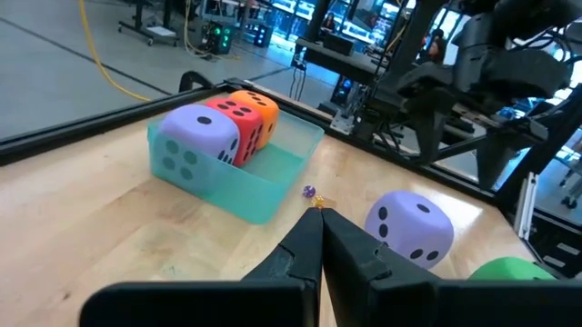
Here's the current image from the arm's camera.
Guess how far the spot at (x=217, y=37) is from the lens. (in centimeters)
447 centimeters.

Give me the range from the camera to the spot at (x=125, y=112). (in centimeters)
45 centimeters.

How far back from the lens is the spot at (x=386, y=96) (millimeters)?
665 millimeters.

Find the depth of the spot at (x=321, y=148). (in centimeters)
63 centimeters.

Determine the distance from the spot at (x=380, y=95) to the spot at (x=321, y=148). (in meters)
0.19 meters.

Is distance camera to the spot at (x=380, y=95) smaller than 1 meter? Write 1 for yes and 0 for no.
1

